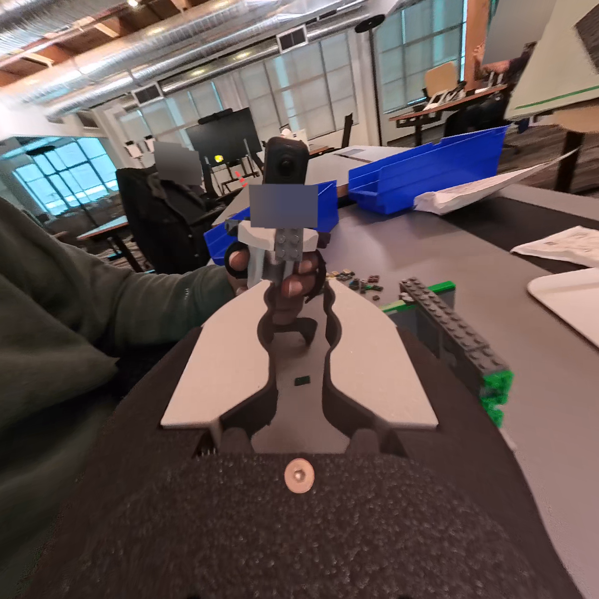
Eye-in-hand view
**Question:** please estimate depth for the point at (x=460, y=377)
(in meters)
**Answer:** 0.175 meters

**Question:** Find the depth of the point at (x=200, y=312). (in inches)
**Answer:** 13.3 inches

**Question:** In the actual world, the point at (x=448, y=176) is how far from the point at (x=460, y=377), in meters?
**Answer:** 0.544 meters

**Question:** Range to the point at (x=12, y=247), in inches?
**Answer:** 11.2 inches

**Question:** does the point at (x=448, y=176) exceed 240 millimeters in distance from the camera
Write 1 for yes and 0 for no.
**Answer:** 1

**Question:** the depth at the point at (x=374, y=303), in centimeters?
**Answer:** 34.9 centimeters

